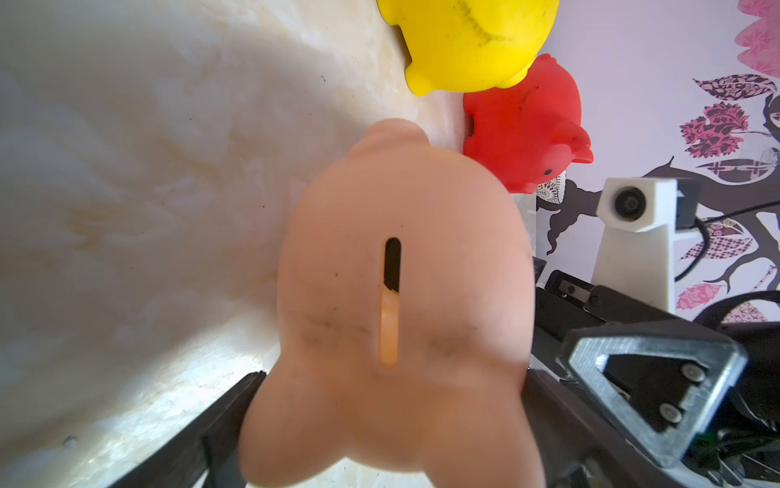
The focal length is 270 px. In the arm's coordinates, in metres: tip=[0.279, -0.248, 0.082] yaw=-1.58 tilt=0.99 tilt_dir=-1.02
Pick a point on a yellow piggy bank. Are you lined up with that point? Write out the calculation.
Yellow piggy bank: pixel (475, 43)
Spot straight below the gripper: (392, 388)
Gap right in the picture: about 0.084 m
Gap up in the picture: about 0.156 m
Picture right, in the arm's axes = (cos(yaw), sin(yaw)) = (cos(-1.58), sin(-1.58)) = (-0.009, -1.000)
Picture up, in the arm's axes = (-sin(yaw), cos(yaw)) = (1.000, -0.009)
Move = gap right * picture right + gap up * picture up = 0.084 * (-0.009, -1.000) + 0.156 * (1.000, -0.009) = (0.155, -0.085) m
Goal = tip + move = (0.279, -0.248) + (0.155, -0.085) = (0.434, -0.333) m
Length of the move = sqrt(0.155^2 + (-0.085)^2) = 0.177 m
Lined up (within 0.02 m)? 0.177 >= 0.02, so no
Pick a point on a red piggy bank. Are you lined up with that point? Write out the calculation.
Red piggy bank: pixel (526, 139)
Spot straight below the gripper: (392, 388)
Gap right in the picture: about 0.200 m
Gap up in the picture: about 0.130 m
Picture right, in the arm's axes = (cos(yaw), sin(yaw)) = (cos(-1.58), sin(-1.58)) = (-0.009, -1.000)
Picture up, in the arm's axes = (-sin(yaw), cos(yaw)) = (1.000, -0.009)
Move = gap right * picture right + gap up * picture up = 0.200 * (-0.009, -1.000) + 0.130 * (1.000, -0.009) = (0.128, -0.201) m
Goal = tip + move = (0.279, -0.248) + (0.128, -0.201) = (0.407, -0.449) m
Length of the move = sqrt(0.128^2 + (-0.201)^2) = 0.238 m
Lined up (within 0.02 m)? 0.238 >= 0.02, so no
